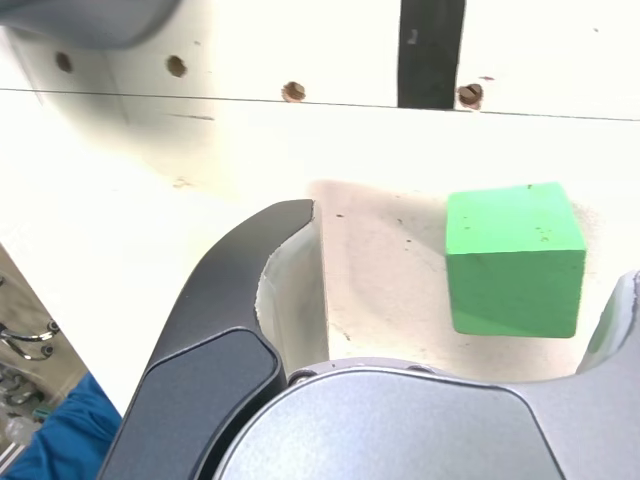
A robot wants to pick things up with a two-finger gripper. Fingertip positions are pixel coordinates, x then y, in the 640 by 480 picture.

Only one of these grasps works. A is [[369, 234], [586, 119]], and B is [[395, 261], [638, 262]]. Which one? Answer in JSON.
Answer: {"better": "B", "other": "slips"}

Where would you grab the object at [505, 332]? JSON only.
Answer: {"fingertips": [[423, 247], [601, 239]]}

